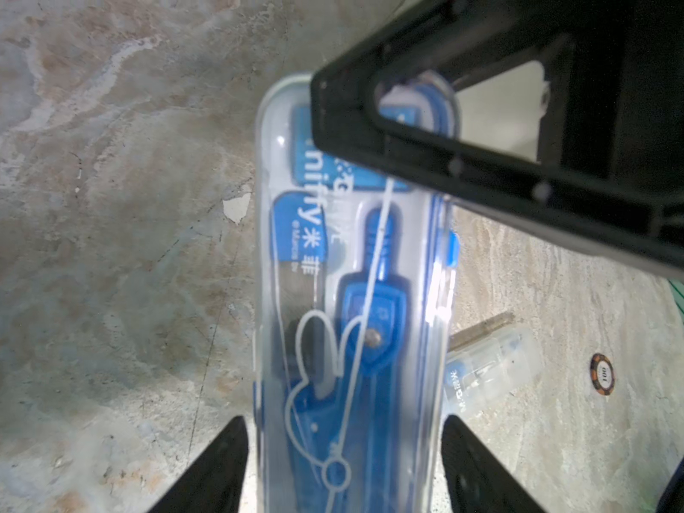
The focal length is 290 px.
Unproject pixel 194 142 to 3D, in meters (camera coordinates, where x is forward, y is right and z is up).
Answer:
(0.183, -0.092, 0.066)

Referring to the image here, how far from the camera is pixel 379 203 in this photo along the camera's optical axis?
0.07 meters

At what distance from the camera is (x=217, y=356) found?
0.542 feet

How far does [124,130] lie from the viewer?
0.17 m

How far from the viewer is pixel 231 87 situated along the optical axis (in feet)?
0.65

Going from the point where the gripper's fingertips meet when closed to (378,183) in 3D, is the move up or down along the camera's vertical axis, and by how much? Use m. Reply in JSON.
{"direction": "up", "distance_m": 0.070}

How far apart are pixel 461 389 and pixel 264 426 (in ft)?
0.55

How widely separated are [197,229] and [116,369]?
7.9 cm

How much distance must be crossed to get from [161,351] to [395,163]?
15.7 cm

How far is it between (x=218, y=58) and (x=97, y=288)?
156 millimetres

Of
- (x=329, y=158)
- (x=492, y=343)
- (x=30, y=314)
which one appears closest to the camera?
(x=329, y=158)

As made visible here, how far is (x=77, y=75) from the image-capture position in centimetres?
16.4

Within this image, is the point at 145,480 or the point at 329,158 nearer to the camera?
the point at 329,158

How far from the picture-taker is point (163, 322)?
15.8 cm

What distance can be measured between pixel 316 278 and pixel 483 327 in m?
0.22

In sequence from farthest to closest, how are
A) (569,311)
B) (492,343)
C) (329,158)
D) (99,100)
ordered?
(569,311), (492,343), (99,100), (329,158)

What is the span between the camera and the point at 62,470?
0.13m

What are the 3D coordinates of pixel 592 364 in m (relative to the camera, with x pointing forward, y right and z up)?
(0.304, 0.270, -0.109)

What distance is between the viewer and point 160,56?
184 millimetres

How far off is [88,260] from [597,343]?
1.504ft

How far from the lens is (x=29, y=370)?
0.13m

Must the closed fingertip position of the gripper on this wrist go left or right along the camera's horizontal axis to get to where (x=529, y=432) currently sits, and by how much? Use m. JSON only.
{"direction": "right", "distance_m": 0.166}

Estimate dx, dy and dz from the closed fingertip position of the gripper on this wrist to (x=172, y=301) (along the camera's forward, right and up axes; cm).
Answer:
(6.7, -9.6, 2.9)

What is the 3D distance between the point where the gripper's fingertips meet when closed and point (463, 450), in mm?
37

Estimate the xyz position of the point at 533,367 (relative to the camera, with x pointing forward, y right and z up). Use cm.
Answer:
(25.2, 17.1, -9.3)

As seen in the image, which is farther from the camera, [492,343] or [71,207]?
[492,343]

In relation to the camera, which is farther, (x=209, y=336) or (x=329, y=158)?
(x=209, y=336)
